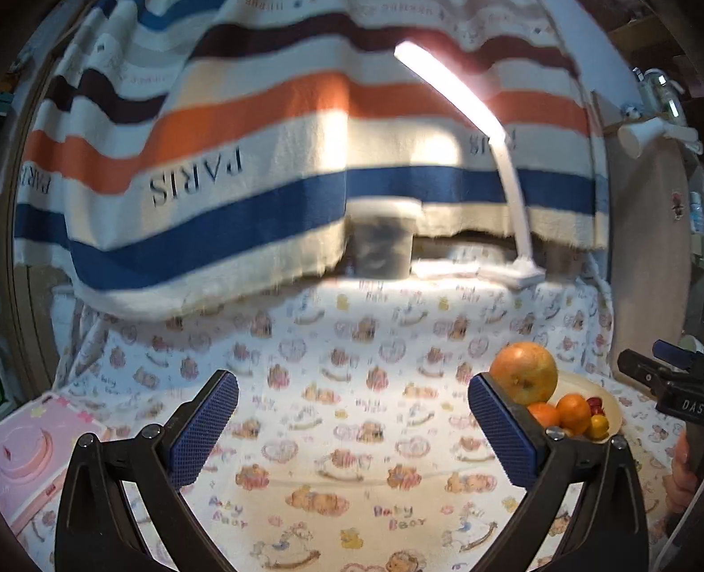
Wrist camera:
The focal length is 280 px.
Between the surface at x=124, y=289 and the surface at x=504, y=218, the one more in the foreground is the surface at x=124, y=289.
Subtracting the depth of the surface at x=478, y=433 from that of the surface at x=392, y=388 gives 10.1 cm.
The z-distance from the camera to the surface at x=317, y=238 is 30.6 cm.
